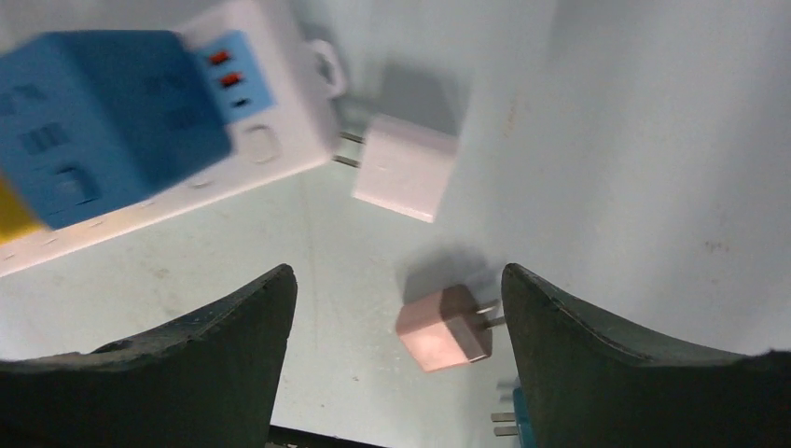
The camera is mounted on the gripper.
After rotating the photo 90 degrees counterclockwise, is the pink plug higher or lower than the power strip? higher
For a person standing where the camera is and facing the same way, which hand, right or left, is nearer to the power strip? left
Taking image rows numbered from the bottom, is the row of the power strip minus the row of the pink plug negative or positive? positive
